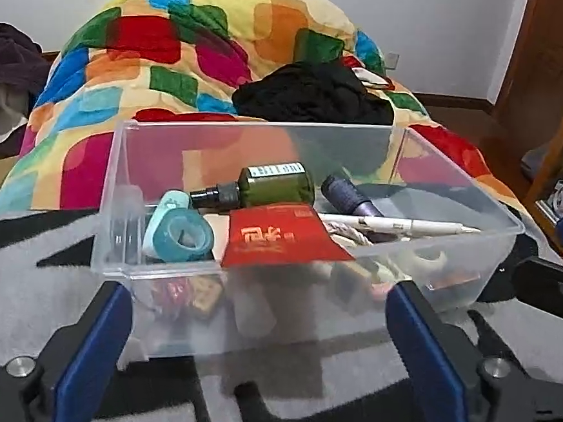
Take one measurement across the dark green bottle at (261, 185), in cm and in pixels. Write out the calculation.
Real size ≈ 9.4 cm
Opposite edges: (193, 191), (312, 182)
Apparent size = √((312 - 193)² + (191 - 182)²) = 119 px
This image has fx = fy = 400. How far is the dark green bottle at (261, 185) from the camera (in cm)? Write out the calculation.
Distance from the camera = focal length × real size / apparent size = 400 × 9.4 / 119 = 31.6 cm
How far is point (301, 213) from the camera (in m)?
0.238
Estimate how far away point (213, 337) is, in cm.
19.8
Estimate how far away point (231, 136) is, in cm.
30.9
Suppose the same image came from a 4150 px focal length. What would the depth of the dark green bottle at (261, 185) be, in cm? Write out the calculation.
Distance from the camera = focal length × real size / apparent size = 4150 × 9.4 / 119 = 327.8 cm
